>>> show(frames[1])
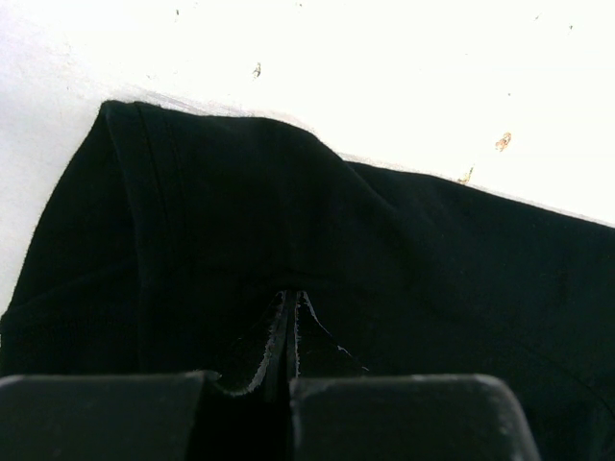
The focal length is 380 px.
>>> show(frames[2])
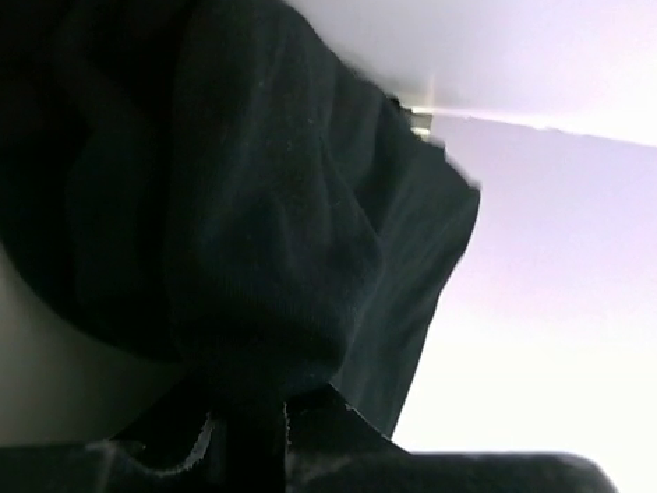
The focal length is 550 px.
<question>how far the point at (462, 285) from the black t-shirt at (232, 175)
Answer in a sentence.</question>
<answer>The distance from the point at (462, 285) to the black t-shirt at (232, 175) is 0.315m.</answer>
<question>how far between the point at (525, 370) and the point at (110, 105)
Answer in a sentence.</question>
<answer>Taking depth into account, the point at (525, 370) and the point at (110, 105) are 0.355m apart.</answer>
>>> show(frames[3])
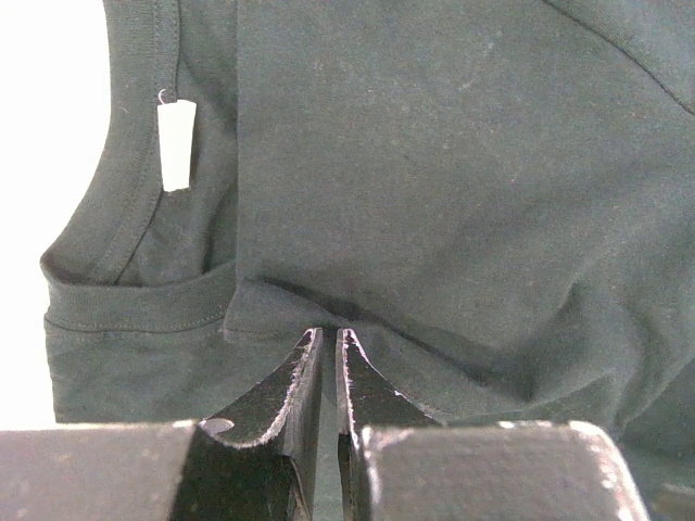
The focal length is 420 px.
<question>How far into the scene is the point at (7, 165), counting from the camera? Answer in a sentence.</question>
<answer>The depth of the point at (7, 165) is 0.166m.</answer>
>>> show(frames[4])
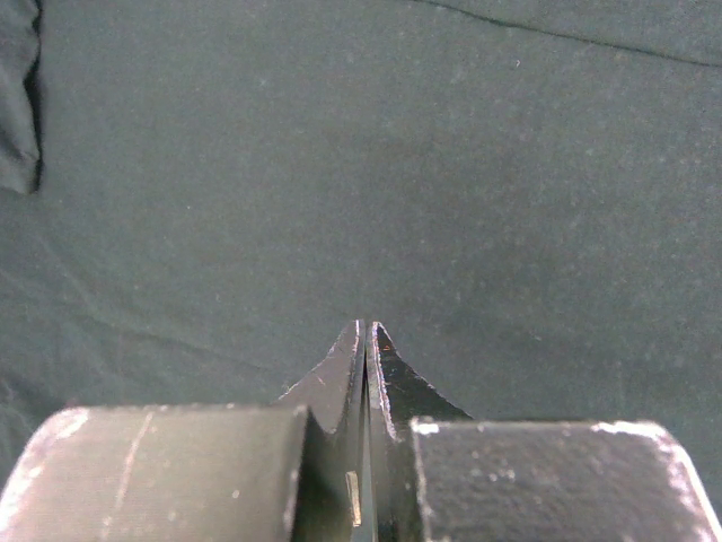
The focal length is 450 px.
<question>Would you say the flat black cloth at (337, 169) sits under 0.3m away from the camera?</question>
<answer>yes</answer>
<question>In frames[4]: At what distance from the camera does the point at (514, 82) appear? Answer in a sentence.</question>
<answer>The distance from the camera to the point at (514, 82) is 0.186m.</answer>
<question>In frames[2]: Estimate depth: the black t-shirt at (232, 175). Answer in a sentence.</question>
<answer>Measured from the camera, the black t-shirt at (232, 175) is 0.091m away.</answer>
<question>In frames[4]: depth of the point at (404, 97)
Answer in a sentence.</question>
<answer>The point at (404, 97) sits 0.201m from the camera.</answer>
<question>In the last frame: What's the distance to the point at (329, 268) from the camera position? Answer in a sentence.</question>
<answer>Along the camera's viewing axis, the point at (329, 268) is 0.229m out.</answer>
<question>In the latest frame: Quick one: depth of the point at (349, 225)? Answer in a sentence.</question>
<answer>From where the picture was taken, the point at (349, 225) is about 0.221m away.</answer>
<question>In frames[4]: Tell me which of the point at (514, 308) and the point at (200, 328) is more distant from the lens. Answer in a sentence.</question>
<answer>For the point at (514, 308) versus the point at (200, 328), the deeper object is the point at (200, 328).</answer>
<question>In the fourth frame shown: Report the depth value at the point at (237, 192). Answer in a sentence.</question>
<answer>The scene depth at the point at (237, 192) is 0.238m.</answer>
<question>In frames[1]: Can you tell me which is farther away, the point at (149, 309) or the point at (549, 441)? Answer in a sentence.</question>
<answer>Looking at the point at (149, 309) and the point at (549, 441), the one further back is the point at (549, 441).</answer>
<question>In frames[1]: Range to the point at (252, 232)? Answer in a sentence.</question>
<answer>Along the camera's viewing axis, the point at (252, 232) is 0.136m out.</answer>
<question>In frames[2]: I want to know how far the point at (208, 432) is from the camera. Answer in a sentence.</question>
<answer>Seen from the camera, the point at (208, 432) lies at a depth of 0.077m.</answer>
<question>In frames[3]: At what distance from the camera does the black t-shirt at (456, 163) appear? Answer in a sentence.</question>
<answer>The estimated depth of the black t-shirt at (456, 163) from the camera is 0.164m.</answer>
